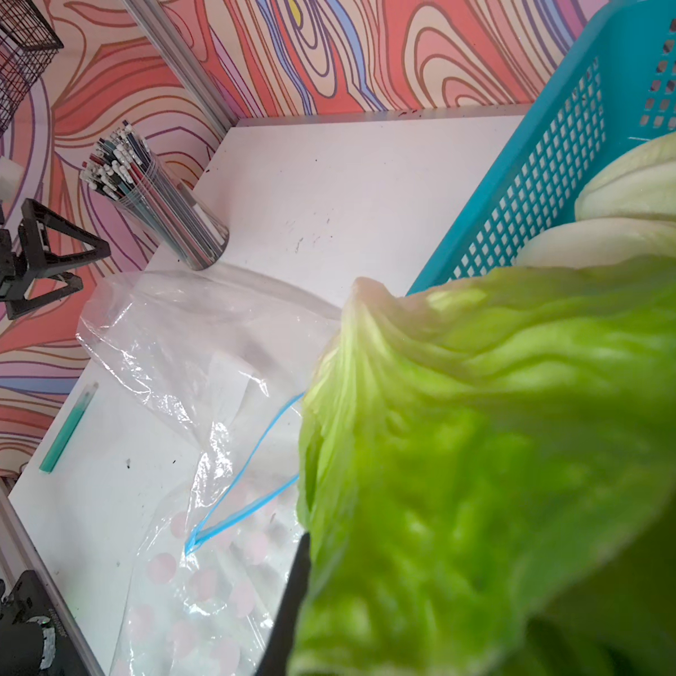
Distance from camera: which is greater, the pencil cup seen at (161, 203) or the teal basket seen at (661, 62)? the pencil cup
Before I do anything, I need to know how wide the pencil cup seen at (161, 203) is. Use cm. 7.4 centimetres
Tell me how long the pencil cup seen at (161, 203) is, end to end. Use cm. 14.8 centimetres
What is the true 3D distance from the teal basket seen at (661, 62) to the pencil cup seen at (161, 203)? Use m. 0.526 metres
